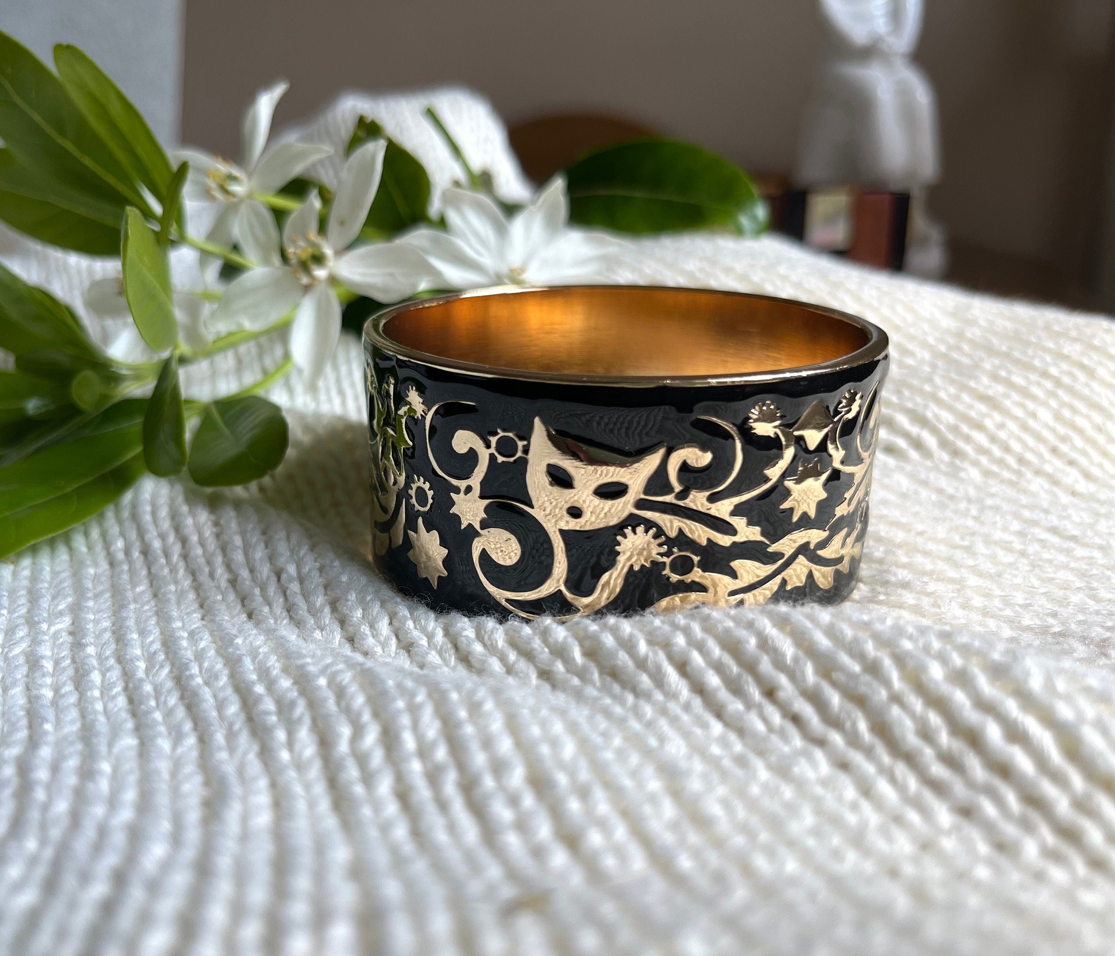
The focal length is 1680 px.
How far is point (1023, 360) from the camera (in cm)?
28.3
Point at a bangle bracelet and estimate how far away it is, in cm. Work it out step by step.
Pixel: (619, 447)
Endpoints: (374, 451), (873, 447)
Apparent size = sqrt((873 - 374)^2 + (451 - 447)^2) = 499 px
Real size: about 6.3 cm
Depth = focal length * real size / apparent size = 1680 * 6.3 / 499 = 21.2 cm
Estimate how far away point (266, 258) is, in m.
0.257
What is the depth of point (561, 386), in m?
0.202
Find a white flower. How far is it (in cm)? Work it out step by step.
Pixel: (319, 266)
Endpoints: (223, 331), (386, 148)
Apparent size = sqrt((386 - 223)^2 + (331 - 148)^2) = 245 px
Real size: about 3.6 cm
Depth = focal length * real size / apparent size = 1680 * 3.6 / 245 = 24.7 cm
